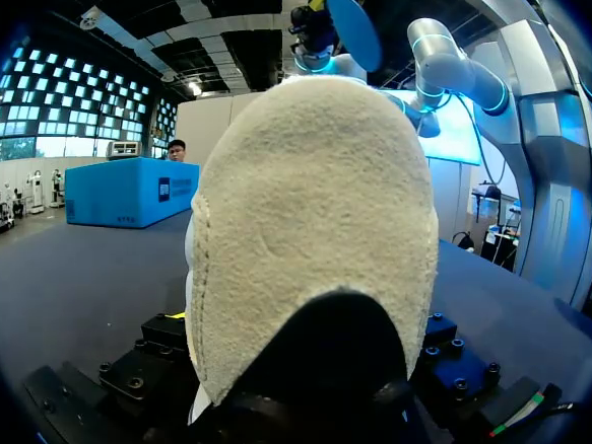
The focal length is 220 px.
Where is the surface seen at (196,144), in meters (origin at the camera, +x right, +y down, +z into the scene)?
(-1.207, -0.940, 2.283)

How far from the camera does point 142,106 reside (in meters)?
4.214

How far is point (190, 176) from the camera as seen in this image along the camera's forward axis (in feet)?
1.953

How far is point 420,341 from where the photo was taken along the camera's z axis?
0.055m

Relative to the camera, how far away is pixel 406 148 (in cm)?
5.7

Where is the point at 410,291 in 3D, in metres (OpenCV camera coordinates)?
(0.033, 0.020, 0.053)

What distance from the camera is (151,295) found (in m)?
0.151

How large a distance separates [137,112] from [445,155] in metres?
6.705

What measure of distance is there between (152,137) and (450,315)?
259.06 inches

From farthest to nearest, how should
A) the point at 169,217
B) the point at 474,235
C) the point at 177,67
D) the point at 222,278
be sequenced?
1. the point at 177,67
2. the point at 474,235
3. the point at 169,217
4. the point at 222,278

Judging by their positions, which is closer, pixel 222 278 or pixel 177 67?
pixel 222 278

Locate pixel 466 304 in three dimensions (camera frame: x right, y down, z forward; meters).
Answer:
(0.171, 0.083, 0.153)

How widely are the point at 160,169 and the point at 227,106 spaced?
227.6 centimetres

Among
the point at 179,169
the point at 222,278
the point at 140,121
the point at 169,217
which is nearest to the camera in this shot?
the point at 222,278

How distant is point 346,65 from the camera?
44.3cm

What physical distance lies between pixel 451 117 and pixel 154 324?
2.130m

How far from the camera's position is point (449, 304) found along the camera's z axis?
0.519 feet

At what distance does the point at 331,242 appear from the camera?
5.3cm

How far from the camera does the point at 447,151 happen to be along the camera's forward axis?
4.740 ft

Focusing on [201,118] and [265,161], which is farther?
[201,118]

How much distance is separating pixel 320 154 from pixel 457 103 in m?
2.099

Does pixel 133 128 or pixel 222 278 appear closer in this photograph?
pixel 222 278

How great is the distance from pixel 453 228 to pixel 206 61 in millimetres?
6287
